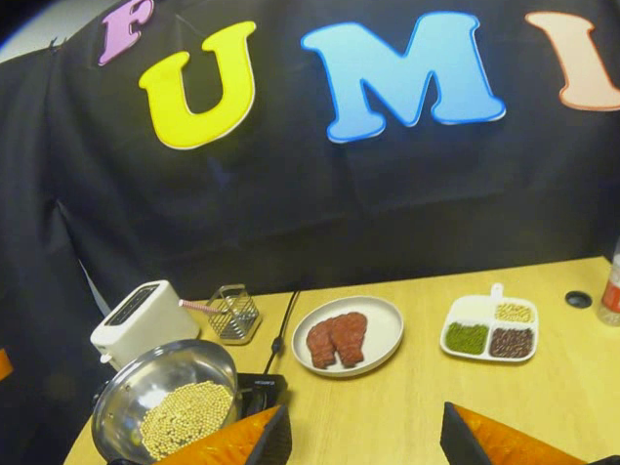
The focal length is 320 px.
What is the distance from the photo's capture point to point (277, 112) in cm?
61.7

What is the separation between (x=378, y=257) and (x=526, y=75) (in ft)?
1.843

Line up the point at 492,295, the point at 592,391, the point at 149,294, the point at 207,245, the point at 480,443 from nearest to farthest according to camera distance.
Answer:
the point at 480,443 → the point at 592,391 → the point at 492,295 → the point at 149,294 → the point at 207,245

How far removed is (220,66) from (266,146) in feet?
0.829

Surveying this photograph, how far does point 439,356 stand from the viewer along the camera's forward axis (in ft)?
1.382

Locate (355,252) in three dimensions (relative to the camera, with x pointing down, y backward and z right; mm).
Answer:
(50, -693, 102)

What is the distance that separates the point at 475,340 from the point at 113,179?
972 millimetres

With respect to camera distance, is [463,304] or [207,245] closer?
[463,304]

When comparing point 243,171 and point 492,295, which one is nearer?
point 492,295

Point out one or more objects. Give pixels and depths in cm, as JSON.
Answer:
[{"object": "pale wooden tabletop", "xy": [568, 411], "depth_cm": 22.5}]

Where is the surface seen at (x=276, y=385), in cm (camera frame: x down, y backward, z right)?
(24.7, -40.5, -5.7)

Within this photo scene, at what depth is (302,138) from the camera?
62.5cm

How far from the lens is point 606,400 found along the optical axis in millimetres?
206

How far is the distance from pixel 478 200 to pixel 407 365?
0.395 m

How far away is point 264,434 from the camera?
0.340ft

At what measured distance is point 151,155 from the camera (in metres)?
0.723

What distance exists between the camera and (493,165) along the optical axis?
533 millimetres

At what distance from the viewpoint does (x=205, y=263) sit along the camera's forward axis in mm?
815
